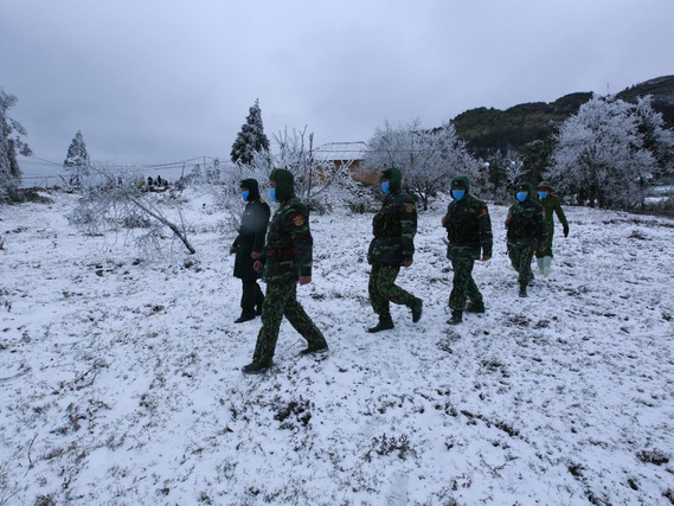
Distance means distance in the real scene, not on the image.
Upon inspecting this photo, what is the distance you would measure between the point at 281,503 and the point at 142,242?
35.6 feet

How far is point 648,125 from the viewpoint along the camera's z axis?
29703 millimetres

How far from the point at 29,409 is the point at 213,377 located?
215cm

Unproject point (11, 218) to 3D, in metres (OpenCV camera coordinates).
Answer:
(-22.70, -2.39, 23.43)

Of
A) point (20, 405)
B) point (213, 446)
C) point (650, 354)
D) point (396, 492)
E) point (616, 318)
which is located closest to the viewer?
point (396, 492)

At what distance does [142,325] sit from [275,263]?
3992 mm

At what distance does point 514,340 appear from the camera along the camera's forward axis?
5364mm

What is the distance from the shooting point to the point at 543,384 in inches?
166

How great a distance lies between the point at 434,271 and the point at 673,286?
507cm

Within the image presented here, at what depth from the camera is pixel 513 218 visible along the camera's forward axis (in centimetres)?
729

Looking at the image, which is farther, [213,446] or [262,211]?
[262,211]

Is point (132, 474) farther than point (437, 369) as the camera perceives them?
No

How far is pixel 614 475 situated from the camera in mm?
2943

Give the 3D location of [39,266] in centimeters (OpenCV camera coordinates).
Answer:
(-1005, 44, 1140)

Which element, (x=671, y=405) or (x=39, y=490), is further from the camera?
(x=671, y=405)

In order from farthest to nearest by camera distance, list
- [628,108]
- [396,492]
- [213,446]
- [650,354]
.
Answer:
[628,108] > [650,354] > [213,446] > [396,492]

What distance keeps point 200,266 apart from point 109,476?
8.80 meters

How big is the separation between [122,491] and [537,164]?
38466 millimetres

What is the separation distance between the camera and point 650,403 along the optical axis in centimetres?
383

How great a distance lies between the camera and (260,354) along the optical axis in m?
4.50

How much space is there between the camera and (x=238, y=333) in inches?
236

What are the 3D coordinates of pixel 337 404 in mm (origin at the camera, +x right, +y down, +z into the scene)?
(-5, 1724, 3961)

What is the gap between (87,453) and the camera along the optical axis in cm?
339
